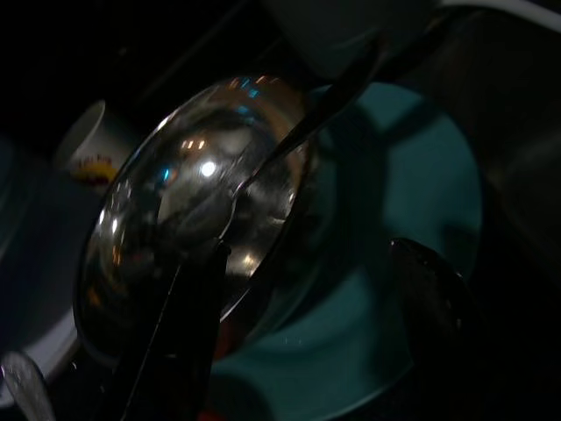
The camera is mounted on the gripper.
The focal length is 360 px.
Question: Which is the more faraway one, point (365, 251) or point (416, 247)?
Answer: point (365, 251)

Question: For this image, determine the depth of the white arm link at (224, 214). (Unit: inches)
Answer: no white arm link in view

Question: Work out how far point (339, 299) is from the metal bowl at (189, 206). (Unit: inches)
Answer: 3.9 inches

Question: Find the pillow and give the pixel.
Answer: not in the image

